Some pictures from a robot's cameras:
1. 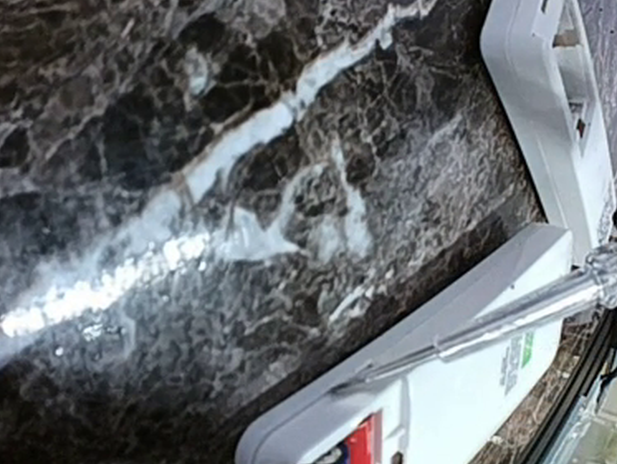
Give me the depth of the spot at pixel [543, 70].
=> 5.2 in
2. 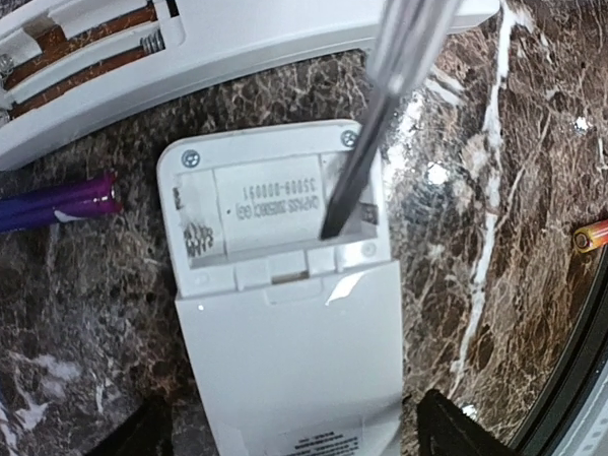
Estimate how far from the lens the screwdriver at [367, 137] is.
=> 3.3 in
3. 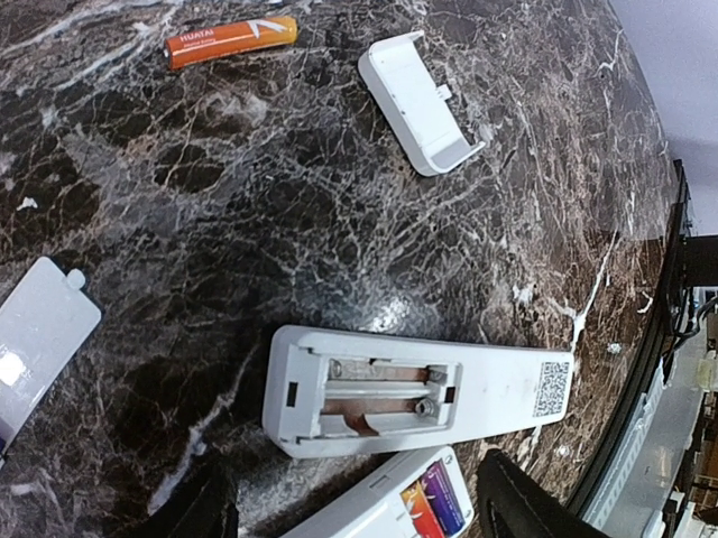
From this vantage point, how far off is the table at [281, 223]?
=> 4.5 in
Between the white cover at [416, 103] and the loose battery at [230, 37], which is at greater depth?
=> The white cover
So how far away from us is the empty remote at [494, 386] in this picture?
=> 5.2 in
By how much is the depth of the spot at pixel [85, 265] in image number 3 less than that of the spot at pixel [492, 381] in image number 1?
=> 2.5 in
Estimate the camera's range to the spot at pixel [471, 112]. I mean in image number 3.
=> 6.4 in
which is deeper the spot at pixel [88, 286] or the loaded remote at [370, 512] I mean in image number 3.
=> The loaded remote at [370, 512]
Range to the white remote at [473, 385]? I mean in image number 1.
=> 5.5 in
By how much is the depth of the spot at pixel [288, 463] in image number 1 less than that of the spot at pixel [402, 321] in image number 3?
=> 1.6 in
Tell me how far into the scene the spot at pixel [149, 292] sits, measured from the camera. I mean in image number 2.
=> 3.4 in
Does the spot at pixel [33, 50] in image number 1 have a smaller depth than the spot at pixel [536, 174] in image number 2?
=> Yes
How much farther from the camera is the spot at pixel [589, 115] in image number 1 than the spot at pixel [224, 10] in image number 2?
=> 4.5 in
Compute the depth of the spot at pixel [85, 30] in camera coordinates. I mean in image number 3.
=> 3.2 in
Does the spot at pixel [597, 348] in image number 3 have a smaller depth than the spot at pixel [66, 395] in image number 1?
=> No
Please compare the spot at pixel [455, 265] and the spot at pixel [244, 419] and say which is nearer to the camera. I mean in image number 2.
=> The spot at pixel [244, 419]
